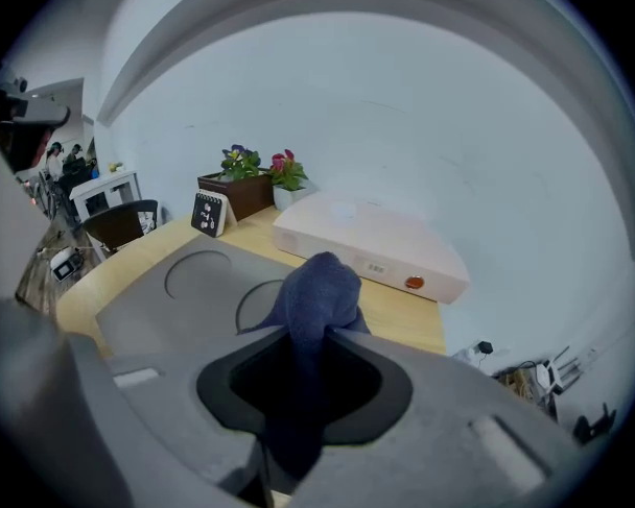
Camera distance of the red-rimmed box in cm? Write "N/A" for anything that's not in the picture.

N/A

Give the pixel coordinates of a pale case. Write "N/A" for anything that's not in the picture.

369,247

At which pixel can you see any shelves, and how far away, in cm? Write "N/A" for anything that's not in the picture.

N/A

